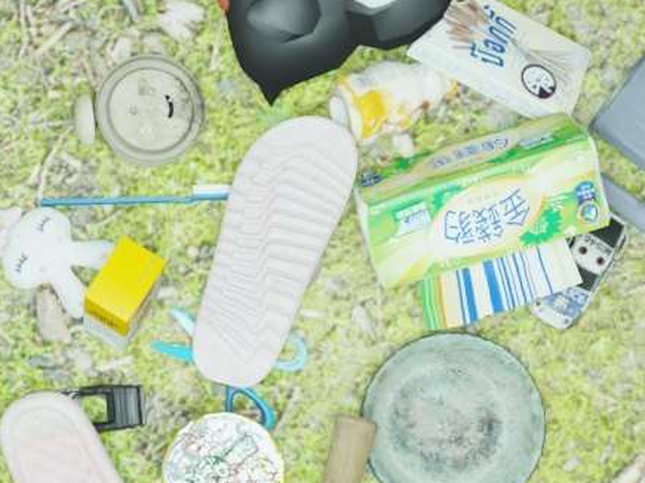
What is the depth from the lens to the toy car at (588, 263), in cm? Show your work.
Edges: (615, 216), (548, 324)
True size across the line of sight ≈ 11.0 cm
Size in pixels = √((615 - 548)² + (324 - 216)²) = 127 px
Focal length ≈ 1360 px
Distance = focal length × true size / size in pixels = 1360 × 11.0 / 127 = 117.8 cm
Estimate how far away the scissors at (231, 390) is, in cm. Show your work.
Edges: (172, 309), (297, 370)
True size across the line of sight ≈ 12.1 cm
Size in pixels = √((297 - 172)² + (370 - 309)²) = 139 px
Distance = focal length × true size / size in pixels = 1360 × 12.1 / 139 = 118.4 cm
